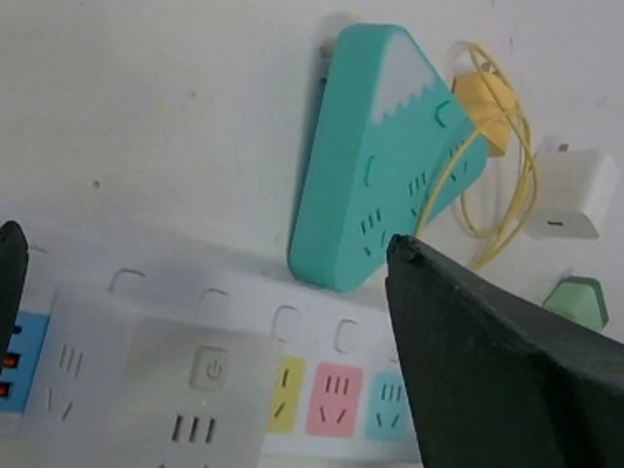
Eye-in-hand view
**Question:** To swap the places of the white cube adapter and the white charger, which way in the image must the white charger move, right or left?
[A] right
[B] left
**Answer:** B

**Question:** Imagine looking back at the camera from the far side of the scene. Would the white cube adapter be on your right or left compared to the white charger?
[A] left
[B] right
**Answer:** B

